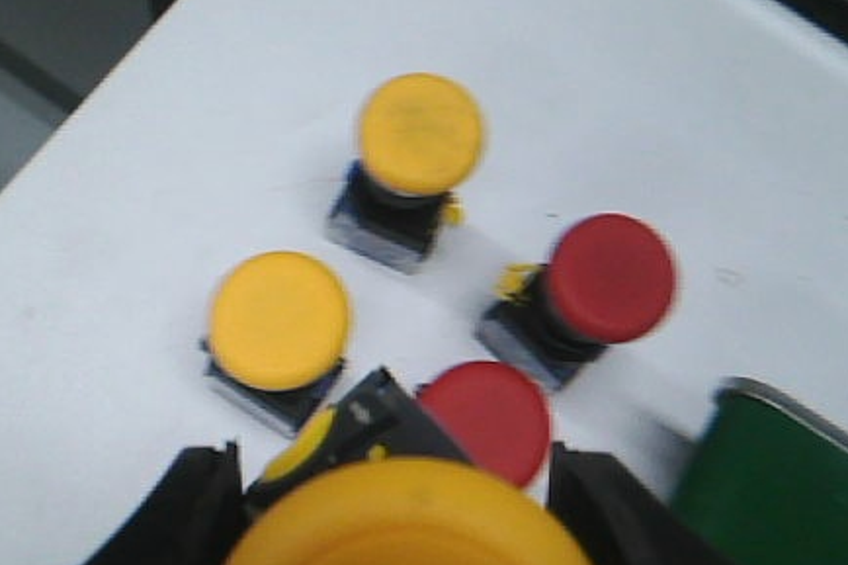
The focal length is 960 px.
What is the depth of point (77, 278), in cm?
32.6
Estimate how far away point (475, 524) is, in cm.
9.4
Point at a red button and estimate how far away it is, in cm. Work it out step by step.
Location: (610, 270)
Edge pixels: (583, 335), (640, 221)
Span in pixels = √((640 − 583)² + (335 − 221)²) = 127 px
Physical span ≈ 3.7 cm
Distance from the camera = focal length × physical span / span in pixels = 960 × 3.7 / 127 = 28.0 cm
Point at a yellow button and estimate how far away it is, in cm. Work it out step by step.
Location: (280, 317)
Edge pixels: (210, 321), (348, 321)
Span in pixels = 348 − 210 = 138 px
Physical span ≈ 3.6 cm
Distance from the camera = focal length × physical span / span in pixels = 960 × 3.6 / 138 = 25.0 cm
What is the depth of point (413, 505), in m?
0.095
